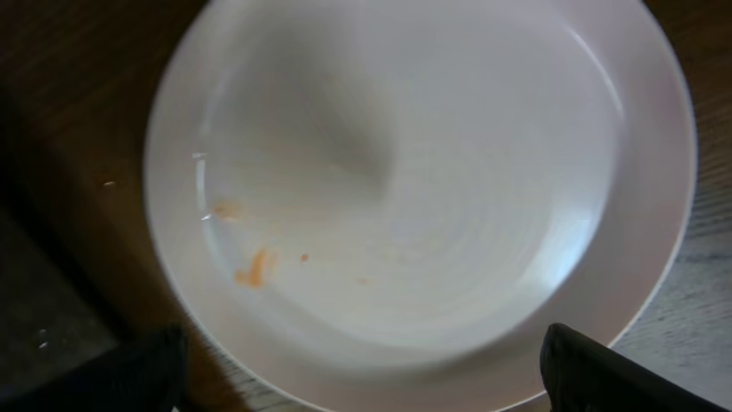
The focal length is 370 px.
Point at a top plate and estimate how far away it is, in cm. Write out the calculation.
Location: (423, 172)
Edges: (146, 206), (689, 206)
Size in the image = 689 − 146 = 543 px
Real size ≈ 20.3 cm
Depth = focal length × real size ÷ size in the image = 370 × 20.3 ÷ 543 = 13.8 cm
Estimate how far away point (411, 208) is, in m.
0.157
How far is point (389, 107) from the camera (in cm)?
14.3
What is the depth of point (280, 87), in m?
0.143
